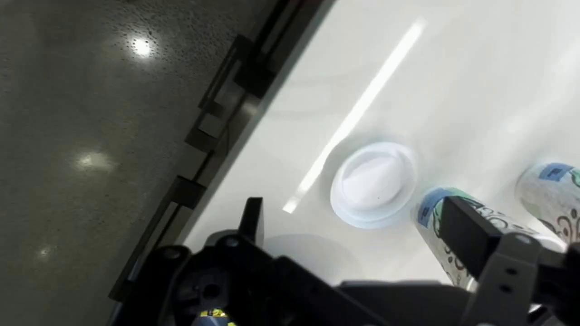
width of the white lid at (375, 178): 9.6 cm
